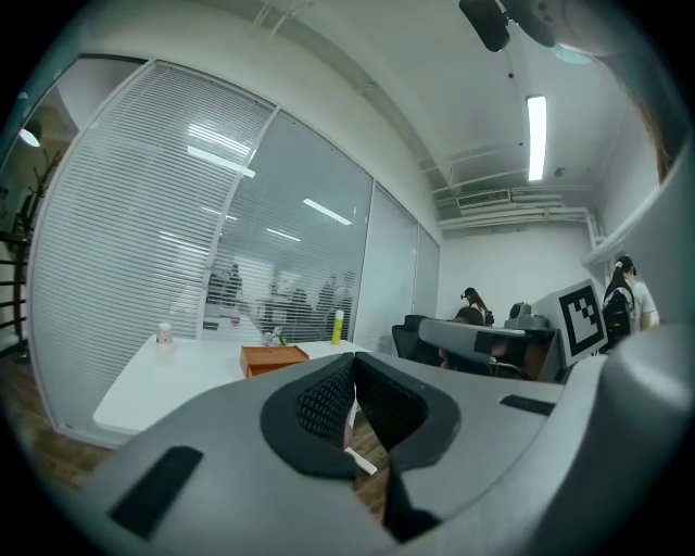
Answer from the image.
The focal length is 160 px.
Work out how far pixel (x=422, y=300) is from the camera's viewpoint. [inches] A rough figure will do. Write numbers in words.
ninety-two inches
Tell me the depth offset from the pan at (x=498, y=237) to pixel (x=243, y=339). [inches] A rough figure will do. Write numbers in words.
not in this picture
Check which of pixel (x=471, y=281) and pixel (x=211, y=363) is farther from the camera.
pixel (x=471, y=281)
